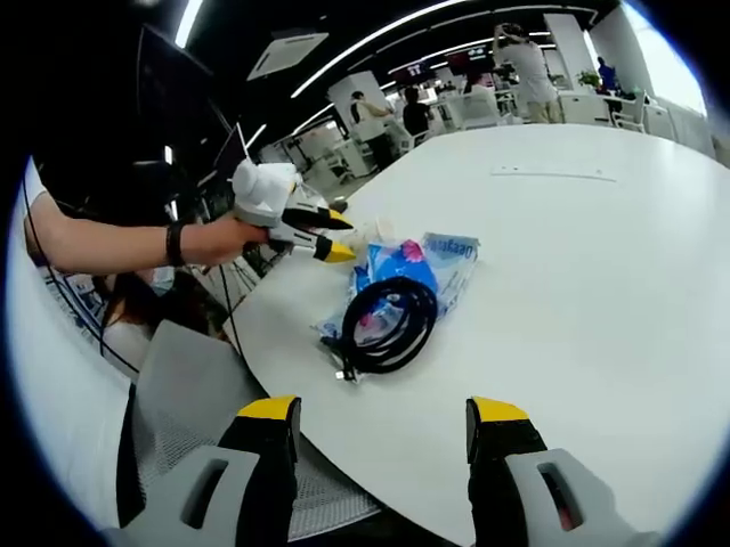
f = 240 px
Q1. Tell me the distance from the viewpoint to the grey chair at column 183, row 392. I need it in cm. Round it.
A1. 21 cm.

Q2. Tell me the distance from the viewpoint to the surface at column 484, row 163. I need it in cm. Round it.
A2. 52 cm.

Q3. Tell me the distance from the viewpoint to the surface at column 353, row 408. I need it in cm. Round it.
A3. 21 cm.

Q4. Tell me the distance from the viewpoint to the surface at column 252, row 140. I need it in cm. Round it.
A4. 377 cm.

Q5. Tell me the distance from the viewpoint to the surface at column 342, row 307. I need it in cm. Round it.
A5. 34 cm.

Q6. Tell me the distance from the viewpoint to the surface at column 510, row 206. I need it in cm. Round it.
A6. 34 cm.

